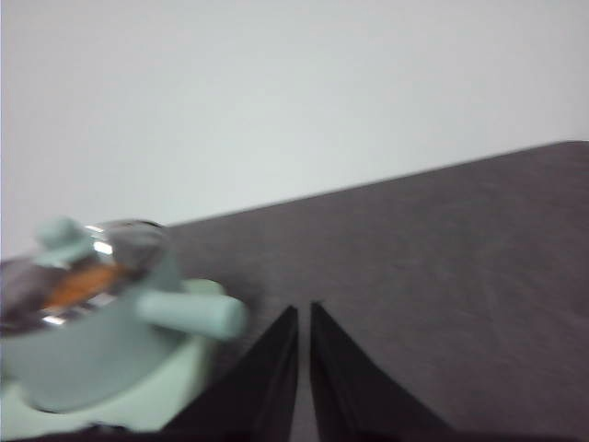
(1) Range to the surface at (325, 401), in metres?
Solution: roughly 0.095 m
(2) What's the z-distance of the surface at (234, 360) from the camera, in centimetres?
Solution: roughly 41.6 cm
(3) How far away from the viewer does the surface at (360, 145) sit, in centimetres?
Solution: roughly 72.9 cm
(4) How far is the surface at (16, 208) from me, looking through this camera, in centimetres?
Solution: roughly 79.1 cm
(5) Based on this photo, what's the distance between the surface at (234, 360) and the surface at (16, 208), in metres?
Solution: roughly 0.626 m
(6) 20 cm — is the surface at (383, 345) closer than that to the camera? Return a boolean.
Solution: false
